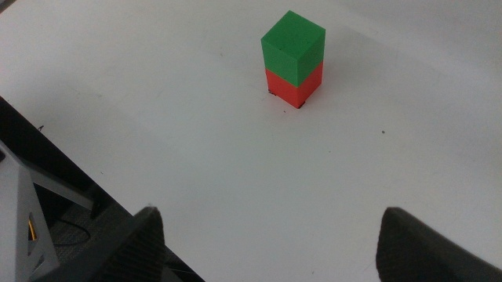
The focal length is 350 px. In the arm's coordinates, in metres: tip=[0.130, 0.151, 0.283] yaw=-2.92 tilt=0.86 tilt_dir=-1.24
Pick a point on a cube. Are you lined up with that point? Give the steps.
Cube: pixel (293, 39)
Where the gripper would land if lowered vertically: below the picture
Gap right in the picture ≈ 0.016 m
Gap up in the picture ≈ 0.245 m
Picture right, in the arm's axes = (cos(yaw), sin(yaw)) = (cos(-2.92), sin(-2.92)) = (-0.976, -0.220)
Picture up, in the arm's axes = (-sin(yaw), cos(yaw)) = (0.220, -0.976)
Move = gap right × picture right + gap up × picture up = 0.016 × (-0.976, -0.220) + 0.245 × (0.220, -0.976) = (0.038, -0.243) m
Target = tip + move = (0.130, 0.151) + (0.038, -0.243) = (0.168, -0.092) m
Length of the move = √(0.038² + (-0.243)²) = 0.246 m
Lined up (within 0.02 m)? 0.246 ≥ 0.02, so no
